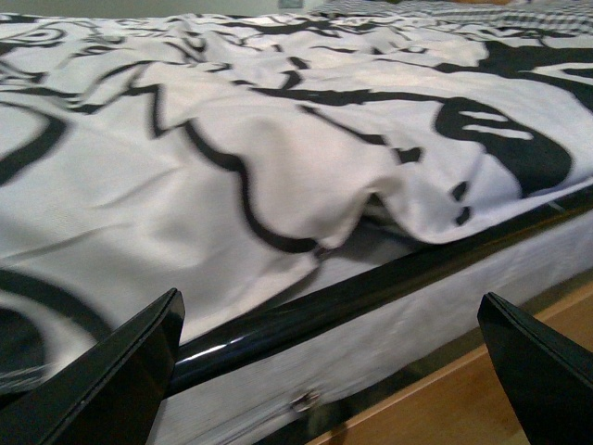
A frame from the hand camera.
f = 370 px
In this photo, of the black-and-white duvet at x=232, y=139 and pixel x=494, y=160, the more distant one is pixel x=494, y=160.
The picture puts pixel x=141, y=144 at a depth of 0.160 m.
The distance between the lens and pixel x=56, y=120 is 0.161 m.
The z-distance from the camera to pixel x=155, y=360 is 0.084 m.
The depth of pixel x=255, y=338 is 0.150 m.
